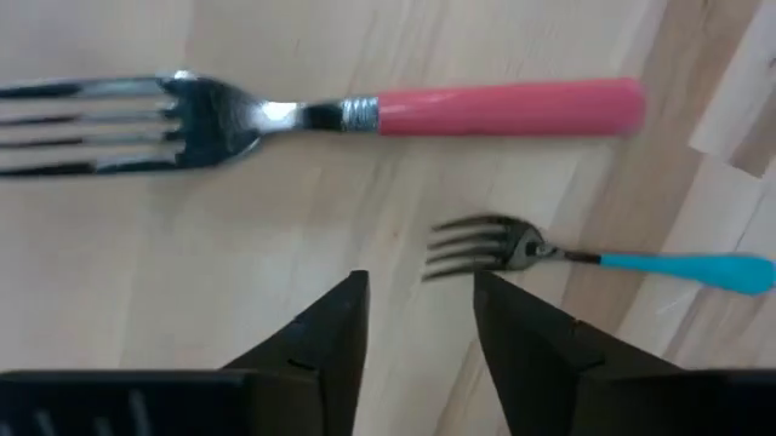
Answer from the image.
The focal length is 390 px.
Query: Okay so which is closer to the fingers, the teal-handled fork at (x=679, y=269) or the pink-handled fork at (x=485, y=107)?
Result: the pink-handled fork
